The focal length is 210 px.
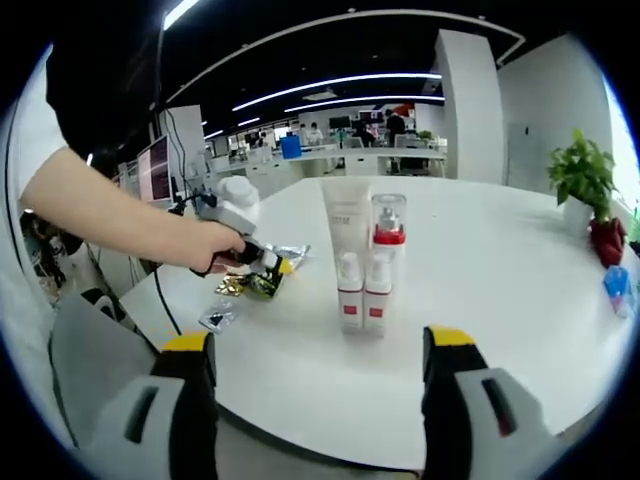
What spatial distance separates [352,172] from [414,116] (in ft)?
13.228

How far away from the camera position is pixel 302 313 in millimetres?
301

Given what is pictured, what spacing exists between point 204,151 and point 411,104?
5276 millimetres

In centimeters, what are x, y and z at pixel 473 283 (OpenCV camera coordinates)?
(27.1, 7.8, 28.7)

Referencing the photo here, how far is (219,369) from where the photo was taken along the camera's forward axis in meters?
0.216

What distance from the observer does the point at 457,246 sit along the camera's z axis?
39.3 cm

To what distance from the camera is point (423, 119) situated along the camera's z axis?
4.495 meters

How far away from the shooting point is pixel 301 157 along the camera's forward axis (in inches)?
106.52

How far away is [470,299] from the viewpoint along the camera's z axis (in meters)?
0.258

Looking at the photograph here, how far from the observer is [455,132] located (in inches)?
75.83

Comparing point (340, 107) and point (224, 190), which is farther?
point (340, 107)

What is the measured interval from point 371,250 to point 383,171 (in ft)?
8.470

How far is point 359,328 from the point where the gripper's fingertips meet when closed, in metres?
0.132

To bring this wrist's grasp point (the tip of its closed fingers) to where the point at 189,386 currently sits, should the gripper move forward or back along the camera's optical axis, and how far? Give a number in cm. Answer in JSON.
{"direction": "back", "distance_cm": 7.4}

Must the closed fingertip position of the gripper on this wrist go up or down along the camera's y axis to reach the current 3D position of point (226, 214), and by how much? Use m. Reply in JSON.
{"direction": "up", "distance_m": 0.087}

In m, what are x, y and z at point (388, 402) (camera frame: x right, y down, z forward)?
(0.074, 0.171, 0.160)

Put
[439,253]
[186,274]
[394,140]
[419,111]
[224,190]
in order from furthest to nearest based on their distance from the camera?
[419,111]
[394,140]
[186,274]
[439,253]
[224,190]

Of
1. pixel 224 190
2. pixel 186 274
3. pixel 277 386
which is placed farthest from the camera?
pixel 186 274

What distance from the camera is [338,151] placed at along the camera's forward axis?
2.922 metres

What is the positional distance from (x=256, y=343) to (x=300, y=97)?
603.8 cm

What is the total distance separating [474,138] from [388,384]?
2799 millimetres

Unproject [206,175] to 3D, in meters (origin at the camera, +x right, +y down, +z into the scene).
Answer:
(-2.029, -1.156, 3.325)

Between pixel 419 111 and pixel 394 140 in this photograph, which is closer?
pixel 394 140

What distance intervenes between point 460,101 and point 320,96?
4053 mm

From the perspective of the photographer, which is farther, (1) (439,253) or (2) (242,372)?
(1) (439,253)

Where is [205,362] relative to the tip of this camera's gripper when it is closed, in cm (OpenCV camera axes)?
(-6.1, 0.0, -5.6)

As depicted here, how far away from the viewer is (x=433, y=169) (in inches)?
100.11
